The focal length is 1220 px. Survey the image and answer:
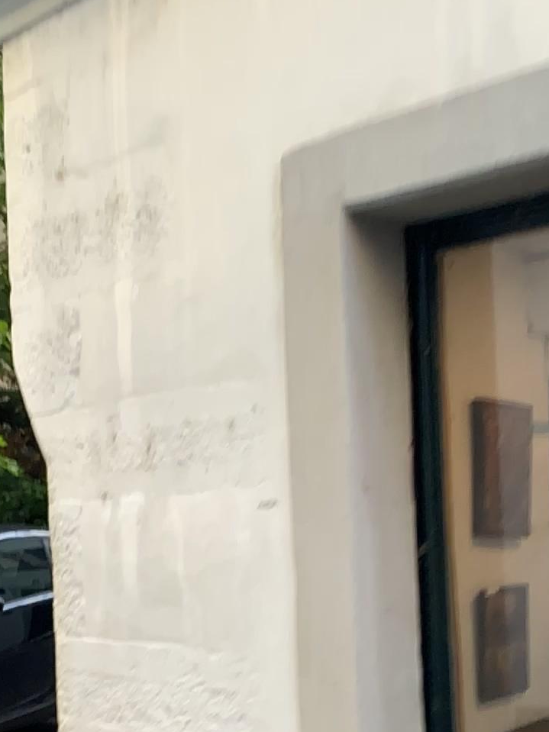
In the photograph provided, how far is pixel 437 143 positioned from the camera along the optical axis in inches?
92.1

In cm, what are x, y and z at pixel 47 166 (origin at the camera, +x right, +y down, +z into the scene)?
(-60, -52, 328)

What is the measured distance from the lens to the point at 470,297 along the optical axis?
9.36 ft

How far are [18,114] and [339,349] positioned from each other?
1385 mm

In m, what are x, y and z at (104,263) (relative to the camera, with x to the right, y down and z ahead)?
(-0.42, -0.25, 3.09)

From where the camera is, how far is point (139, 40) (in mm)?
3050

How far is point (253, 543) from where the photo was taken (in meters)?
2.63

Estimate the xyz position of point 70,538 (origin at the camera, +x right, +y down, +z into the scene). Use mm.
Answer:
(-517, 434, 3058)

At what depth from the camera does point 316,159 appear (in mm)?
2556

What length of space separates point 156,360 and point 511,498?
917mm

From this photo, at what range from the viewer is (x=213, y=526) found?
8.97ft

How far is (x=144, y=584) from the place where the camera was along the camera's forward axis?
2894 mm

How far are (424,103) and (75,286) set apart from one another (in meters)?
1.16

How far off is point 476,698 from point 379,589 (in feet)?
1.44

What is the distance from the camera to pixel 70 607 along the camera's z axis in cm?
307

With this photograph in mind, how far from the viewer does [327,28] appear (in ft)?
8.41
